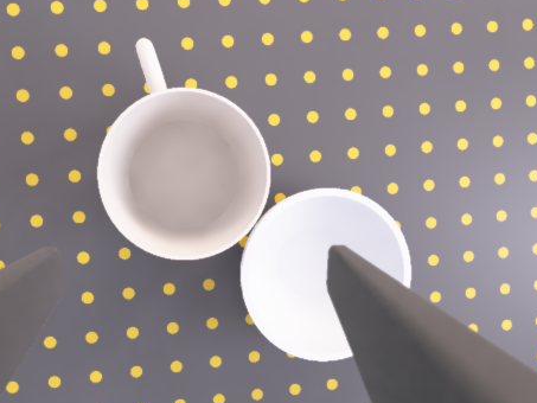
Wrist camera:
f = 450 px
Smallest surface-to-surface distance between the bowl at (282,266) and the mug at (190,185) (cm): 1.3 cm
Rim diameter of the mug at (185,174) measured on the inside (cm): 9.2 cm
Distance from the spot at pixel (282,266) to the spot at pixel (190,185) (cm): 9.4 cm
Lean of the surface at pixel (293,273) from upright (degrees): 90 degrees
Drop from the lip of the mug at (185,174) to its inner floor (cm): 8.5 cm
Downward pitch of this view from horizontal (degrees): 78 degrees
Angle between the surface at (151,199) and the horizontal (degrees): 0 degrees
